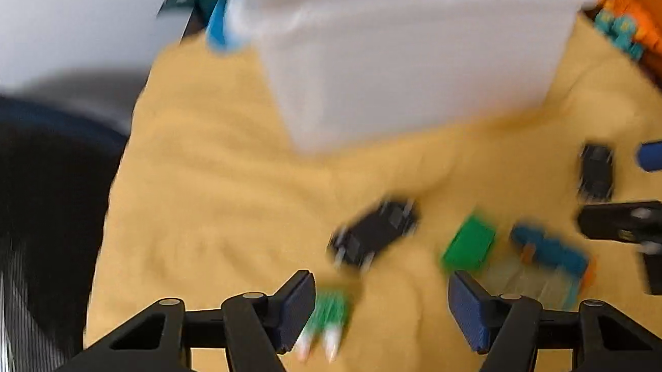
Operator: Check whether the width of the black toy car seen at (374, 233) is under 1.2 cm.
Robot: No
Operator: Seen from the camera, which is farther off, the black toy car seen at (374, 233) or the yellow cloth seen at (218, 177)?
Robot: The yellow cloth
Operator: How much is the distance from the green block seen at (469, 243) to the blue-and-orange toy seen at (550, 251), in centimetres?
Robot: ~5.4 cm
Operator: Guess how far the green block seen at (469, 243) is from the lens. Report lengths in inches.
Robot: ~8.5 in
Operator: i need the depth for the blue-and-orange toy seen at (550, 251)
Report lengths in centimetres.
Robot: ~21.9 cm
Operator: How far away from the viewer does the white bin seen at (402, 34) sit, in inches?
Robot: ~8.6 in
